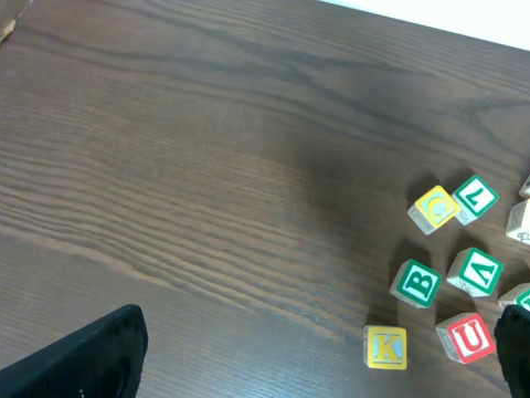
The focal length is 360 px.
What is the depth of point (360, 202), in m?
0.345
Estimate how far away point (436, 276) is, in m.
0.294
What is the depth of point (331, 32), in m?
0.405
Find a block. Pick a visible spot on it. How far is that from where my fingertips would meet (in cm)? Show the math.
Where the fingertips would meet: at (315, 327), depth ≈ 9.5 cm
Block: at (476, 269), depth ≈ 29.4 cm
Ahead = object depth − fingertip depth = 29.4 − 9.5 = 19.9 cm
Right of the fingertips ≈ 13.0 cm
Down from the fingertips ≈ 2.3 cm
Distance = √(ahead² + right² + down²) = √(19.9² + 13.0² + 2.3²) = 23.9 cm
